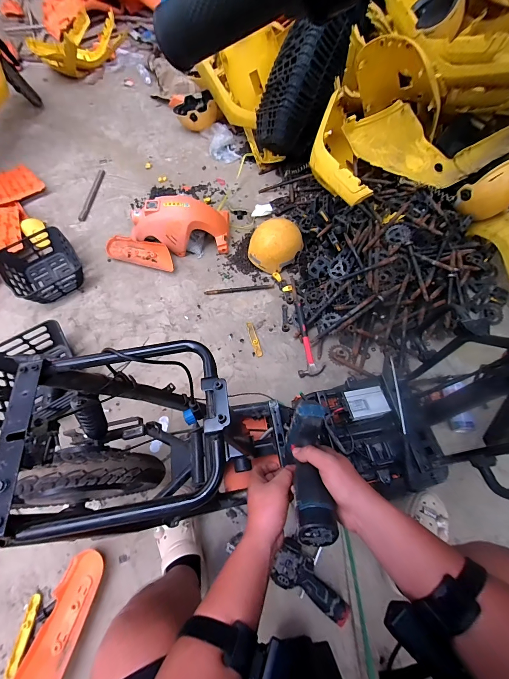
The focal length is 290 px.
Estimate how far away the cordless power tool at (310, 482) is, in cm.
44.0
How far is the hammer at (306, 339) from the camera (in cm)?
112.6
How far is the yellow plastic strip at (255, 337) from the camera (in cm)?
115.8
